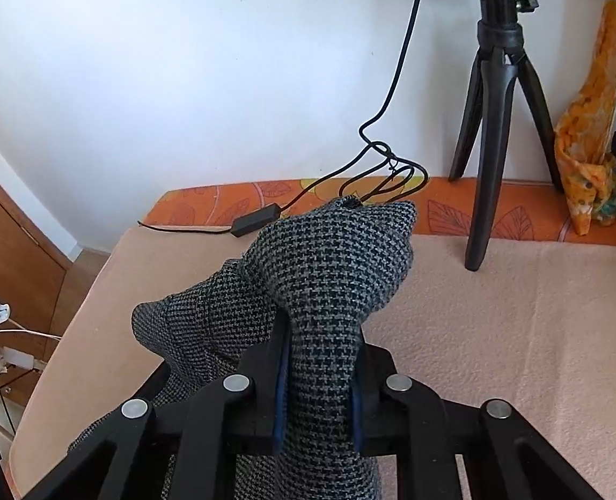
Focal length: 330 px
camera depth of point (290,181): 0.394m.
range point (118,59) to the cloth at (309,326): 0.422m.
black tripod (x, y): (497,121)
